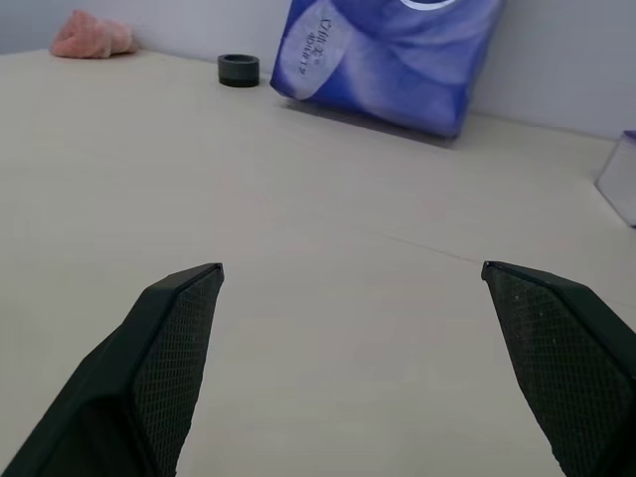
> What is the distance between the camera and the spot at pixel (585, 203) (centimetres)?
around 38.5 centimetres
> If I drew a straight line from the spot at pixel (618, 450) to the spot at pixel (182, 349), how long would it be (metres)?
around 0.075 metres
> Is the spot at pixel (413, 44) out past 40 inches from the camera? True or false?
false
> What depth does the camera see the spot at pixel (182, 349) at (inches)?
around 3.0 inches
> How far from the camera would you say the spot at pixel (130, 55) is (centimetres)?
around 71.1 centimetres
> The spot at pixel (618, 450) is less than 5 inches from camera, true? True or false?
true
